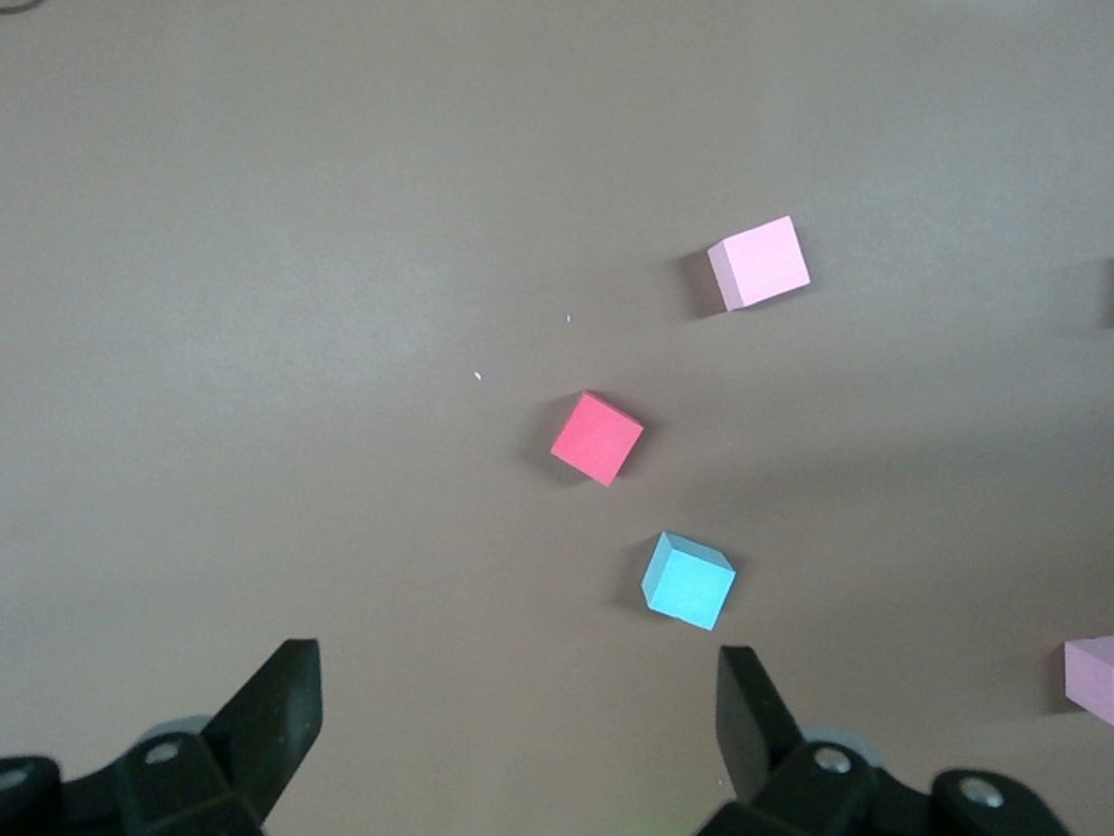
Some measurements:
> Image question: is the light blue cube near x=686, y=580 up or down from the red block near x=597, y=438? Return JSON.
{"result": "down"}
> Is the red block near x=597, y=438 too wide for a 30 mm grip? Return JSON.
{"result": true}
